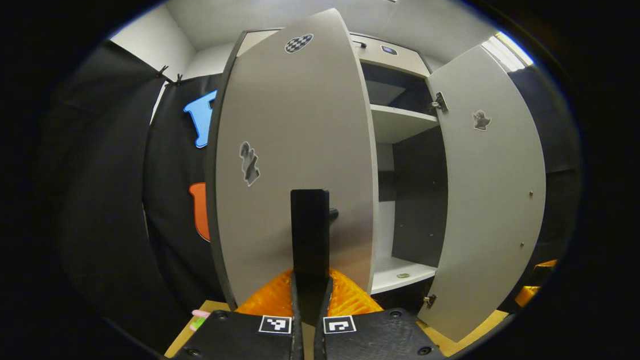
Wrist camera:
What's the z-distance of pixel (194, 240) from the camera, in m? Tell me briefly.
Looking through the camera, pixel (194, 240) is about 0.596 metres away.
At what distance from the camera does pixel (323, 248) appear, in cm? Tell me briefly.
From where the picture was taken, pixel (323, 248) is about 11.9 centimetres away.
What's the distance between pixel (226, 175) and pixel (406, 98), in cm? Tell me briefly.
The direct distance between pixel (226, 175) and pixel (406, 98) works out to 52.0 centimetres.
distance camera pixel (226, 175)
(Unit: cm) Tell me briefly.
The range from the camera to pixel (226, 175) is 24.5 centimetres.
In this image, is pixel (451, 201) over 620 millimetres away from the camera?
no
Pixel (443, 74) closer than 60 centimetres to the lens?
yes
